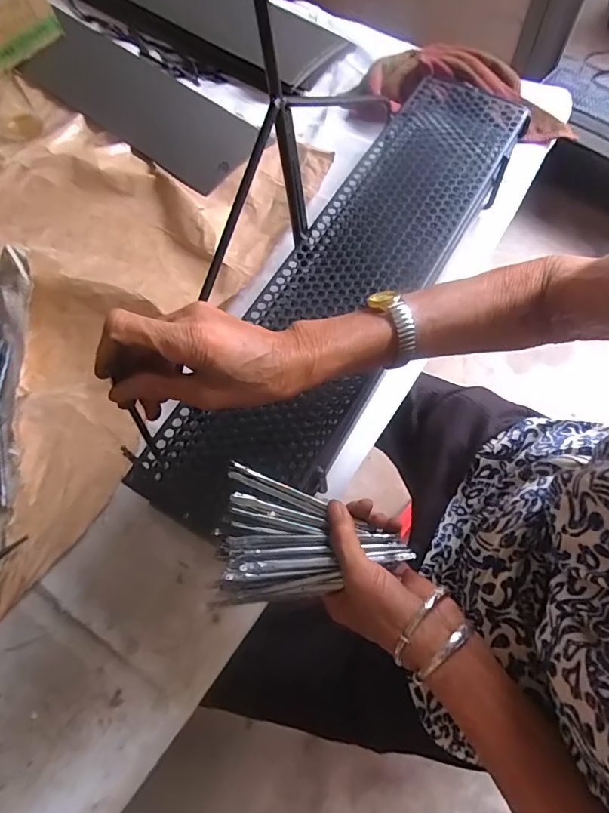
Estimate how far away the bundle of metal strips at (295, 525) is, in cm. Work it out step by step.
Edges: (220, 551), (413, 551)
True size ≈ 14.6 cm
Size in pixels = 413 − 220 = 193 px
Focal length ≈ 460 px
Distance from the camera = focal length × true size / size in pixels = 460 × 14.6 / 193 = 34.8 cm
